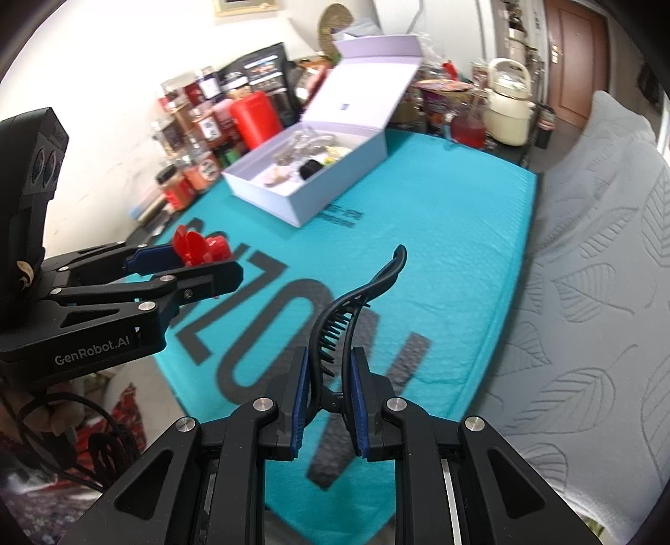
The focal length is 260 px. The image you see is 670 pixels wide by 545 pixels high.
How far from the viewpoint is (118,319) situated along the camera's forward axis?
0.07 metres

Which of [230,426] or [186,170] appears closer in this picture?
[230,426]

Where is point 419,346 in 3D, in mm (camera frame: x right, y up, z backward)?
(87, -59, -235)

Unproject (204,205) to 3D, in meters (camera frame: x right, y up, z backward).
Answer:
(-0.280, 0.181, -0.508)

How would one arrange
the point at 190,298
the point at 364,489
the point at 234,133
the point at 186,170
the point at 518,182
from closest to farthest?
the point at 190,298 → the point at 364,489 → the point at 518,182 → the point at 186,170 → the point at 234,133

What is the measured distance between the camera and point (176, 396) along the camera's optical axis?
0.26 metres

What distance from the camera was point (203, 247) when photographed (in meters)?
0.14

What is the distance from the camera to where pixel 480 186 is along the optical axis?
323 millimetres

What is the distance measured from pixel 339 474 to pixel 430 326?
16.5 centimetres

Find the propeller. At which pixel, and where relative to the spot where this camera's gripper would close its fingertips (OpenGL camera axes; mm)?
(201, 250), offset (-76, 58, -9)

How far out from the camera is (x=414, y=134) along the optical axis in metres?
0.44

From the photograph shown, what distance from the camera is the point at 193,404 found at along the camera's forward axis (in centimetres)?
24.8

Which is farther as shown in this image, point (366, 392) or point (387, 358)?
point (387, 358)

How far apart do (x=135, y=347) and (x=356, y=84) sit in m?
0.58

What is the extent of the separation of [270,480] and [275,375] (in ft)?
0.37

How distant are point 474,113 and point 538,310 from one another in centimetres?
35.5

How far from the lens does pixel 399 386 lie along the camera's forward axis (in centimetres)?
22.0

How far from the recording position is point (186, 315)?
1.083 feet
